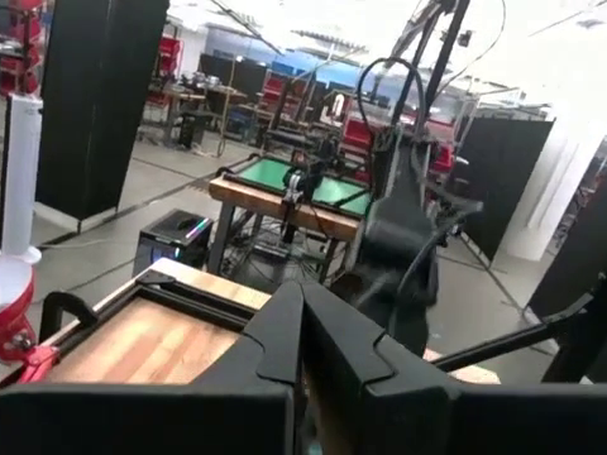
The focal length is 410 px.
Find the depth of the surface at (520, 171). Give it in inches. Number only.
184.4

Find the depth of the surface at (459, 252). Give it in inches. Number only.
202.5

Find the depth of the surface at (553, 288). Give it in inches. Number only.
137.6

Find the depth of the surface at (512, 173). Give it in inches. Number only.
187.3

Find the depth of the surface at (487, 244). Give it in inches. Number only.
195.6

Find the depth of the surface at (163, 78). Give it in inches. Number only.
219.4

